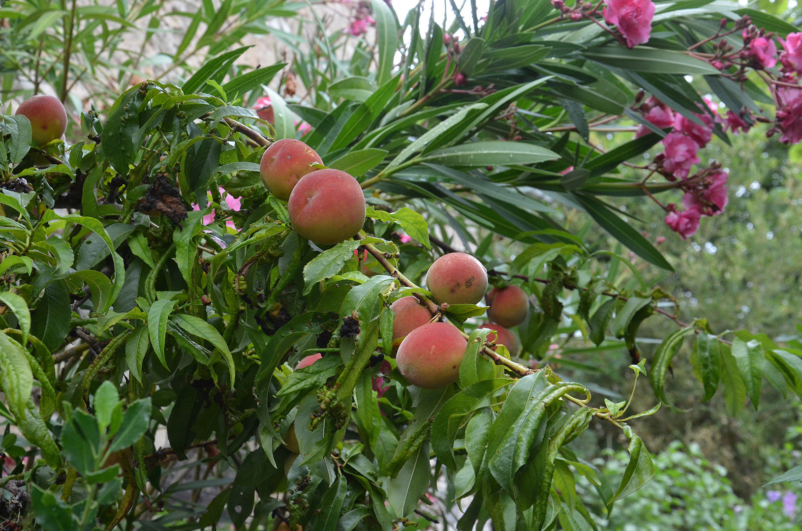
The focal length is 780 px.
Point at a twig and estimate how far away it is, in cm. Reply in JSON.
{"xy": [249, 132], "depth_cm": 59.0}
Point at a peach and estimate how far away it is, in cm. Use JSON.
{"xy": [326, 207], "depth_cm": 52.3}
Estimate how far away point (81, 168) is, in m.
0.600
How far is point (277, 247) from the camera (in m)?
0.551
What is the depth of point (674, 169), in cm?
93.7
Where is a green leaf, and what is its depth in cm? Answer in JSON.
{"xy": [649, 60], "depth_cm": 88.2}
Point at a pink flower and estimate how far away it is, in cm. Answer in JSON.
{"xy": [229, 202], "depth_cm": 87.6}
